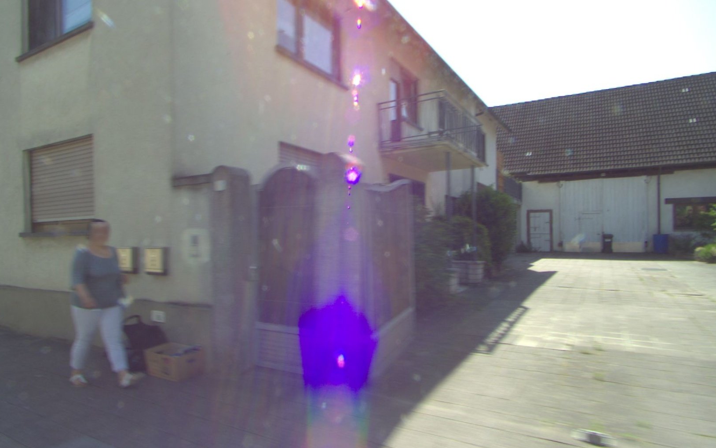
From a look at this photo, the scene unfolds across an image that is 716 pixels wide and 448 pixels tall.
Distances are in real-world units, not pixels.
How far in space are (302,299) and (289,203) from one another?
0.93 m

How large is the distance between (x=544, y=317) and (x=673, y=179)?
62.0 ft

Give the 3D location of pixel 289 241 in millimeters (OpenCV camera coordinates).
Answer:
(-684, 167, 4282)

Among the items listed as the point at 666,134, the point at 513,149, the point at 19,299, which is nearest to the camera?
the point at 19,299

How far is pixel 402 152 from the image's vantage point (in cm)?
921

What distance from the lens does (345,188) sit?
373cm

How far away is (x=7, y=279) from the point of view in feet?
22.7

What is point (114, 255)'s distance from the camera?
4382mm

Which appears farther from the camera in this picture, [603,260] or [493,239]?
[603,260]

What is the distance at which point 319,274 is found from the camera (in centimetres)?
381

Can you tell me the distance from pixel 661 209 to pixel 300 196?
2288 cm

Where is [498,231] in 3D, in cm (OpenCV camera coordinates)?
(410, 21, 1276)

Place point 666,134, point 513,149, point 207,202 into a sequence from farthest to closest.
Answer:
point 513,149
point 666,134
point 207,202

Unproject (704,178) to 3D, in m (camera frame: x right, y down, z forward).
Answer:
(16.07, -2.05, 20.74)

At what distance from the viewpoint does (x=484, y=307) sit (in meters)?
8.17

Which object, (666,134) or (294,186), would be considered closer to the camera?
(294,186)

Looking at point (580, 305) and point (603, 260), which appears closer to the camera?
point (580, 305)

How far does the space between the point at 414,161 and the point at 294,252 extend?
6508 millimetres

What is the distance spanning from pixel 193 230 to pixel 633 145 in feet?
79.6

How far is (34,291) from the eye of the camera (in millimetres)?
6317

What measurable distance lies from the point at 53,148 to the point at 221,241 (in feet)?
13.1

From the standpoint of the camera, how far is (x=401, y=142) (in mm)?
10692

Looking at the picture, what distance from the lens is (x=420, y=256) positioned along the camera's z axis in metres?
7.56
